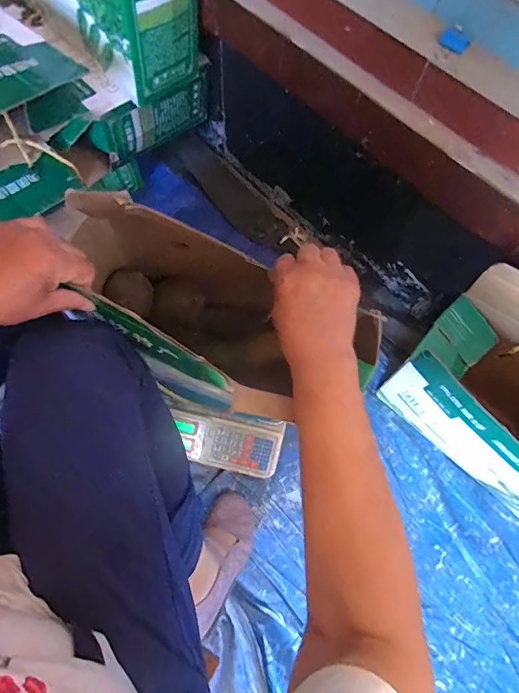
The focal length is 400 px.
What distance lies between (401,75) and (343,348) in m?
0.405

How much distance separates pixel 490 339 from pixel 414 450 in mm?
283

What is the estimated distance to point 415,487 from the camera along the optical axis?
74.7 cm

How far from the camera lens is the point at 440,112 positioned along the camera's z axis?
51.4cm

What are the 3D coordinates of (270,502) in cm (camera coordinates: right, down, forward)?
(2.0, 28.3, 73.2)

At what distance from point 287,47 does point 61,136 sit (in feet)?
1.363

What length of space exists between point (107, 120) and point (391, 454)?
2.607 feet

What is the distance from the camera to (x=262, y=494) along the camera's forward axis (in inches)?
28.96

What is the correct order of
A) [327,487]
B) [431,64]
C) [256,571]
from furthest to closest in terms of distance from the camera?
[256,571] > [431,64] > [327,487]

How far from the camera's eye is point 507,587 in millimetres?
675

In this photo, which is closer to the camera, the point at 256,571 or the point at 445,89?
the point at 445,89

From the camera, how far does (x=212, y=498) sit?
0.734m

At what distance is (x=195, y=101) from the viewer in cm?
81.4

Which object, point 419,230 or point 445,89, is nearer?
point 445,89

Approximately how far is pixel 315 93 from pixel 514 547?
0.889m

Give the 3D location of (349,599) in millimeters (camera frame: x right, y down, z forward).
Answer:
(58, 164, 260)

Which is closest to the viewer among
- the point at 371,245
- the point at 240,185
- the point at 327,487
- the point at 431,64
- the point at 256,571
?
the point at 327,487

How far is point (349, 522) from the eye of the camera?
0.924 ft

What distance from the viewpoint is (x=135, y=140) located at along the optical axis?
2.507ft

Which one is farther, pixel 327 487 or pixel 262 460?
pixel 262 460

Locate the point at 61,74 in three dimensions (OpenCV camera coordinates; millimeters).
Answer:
(-274, -377, 557)

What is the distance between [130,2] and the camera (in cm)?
55.3

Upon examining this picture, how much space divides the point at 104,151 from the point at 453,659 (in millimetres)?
1056
